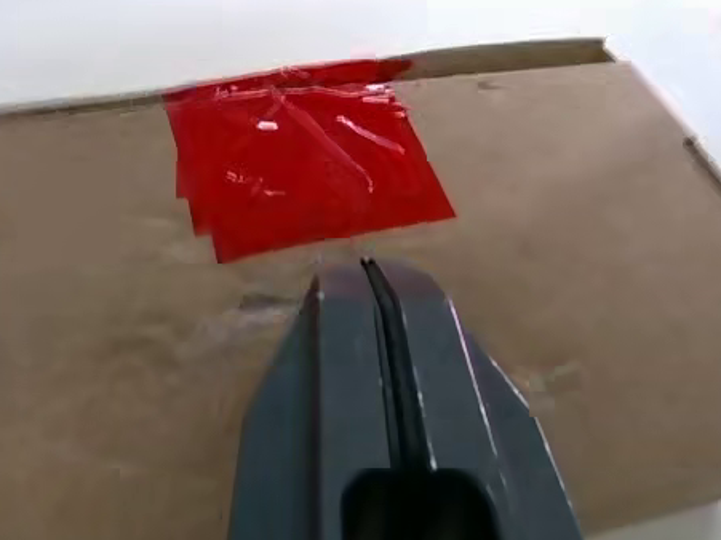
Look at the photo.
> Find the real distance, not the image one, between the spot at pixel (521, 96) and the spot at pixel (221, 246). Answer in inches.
2.9 in
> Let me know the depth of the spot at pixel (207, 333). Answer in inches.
3.8 in
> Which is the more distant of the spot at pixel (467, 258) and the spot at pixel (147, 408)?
the spot at pixel (467, 258)
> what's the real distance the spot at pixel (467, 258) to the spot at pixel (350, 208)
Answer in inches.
0.9 in
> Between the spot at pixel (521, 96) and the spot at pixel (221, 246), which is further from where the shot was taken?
the spot at pixel (521, 96)
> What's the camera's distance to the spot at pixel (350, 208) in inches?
4.5 in
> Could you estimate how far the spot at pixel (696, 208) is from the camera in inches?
5.0 in
